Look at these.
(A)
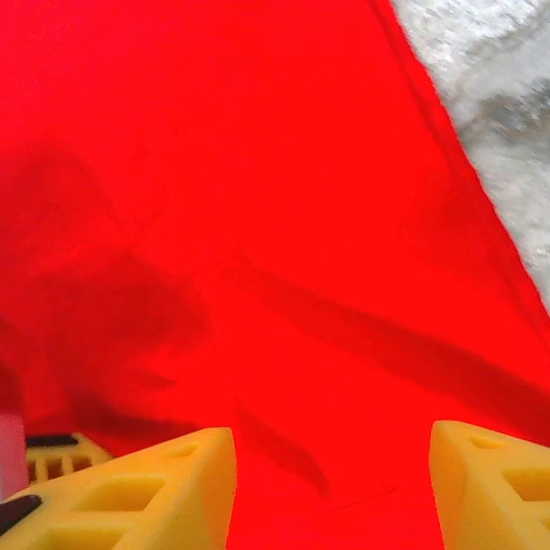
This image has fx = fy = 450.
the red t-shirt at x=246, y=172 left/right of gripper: left
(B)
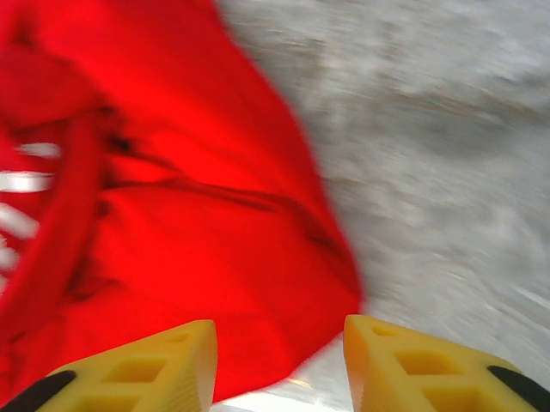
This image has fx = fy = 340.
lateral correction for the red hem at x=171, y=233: left
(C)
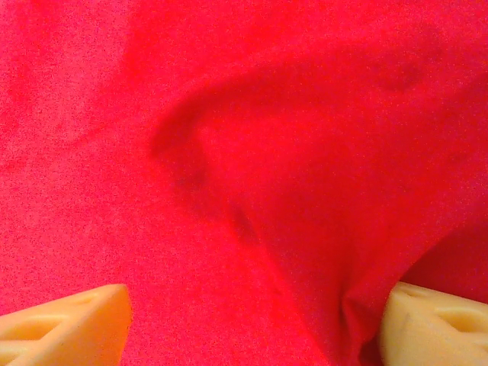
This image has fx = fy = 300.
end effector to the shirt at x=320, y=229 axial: 1.2 cm
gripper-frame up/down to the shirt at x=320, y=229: up 1.7 cm
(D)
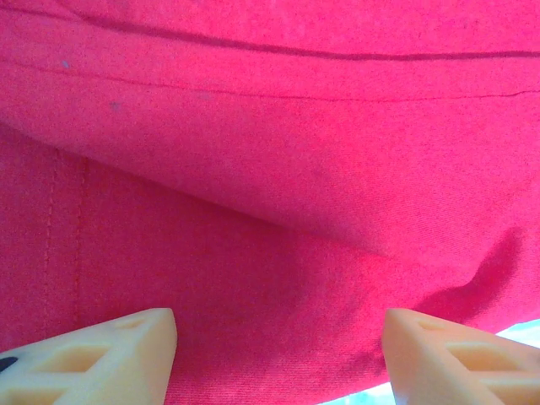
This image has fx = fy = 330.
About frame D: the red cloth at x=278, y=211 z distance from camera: 10.6 cm
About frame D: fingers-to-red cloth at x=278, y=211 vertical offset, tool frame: up 2.4 cm
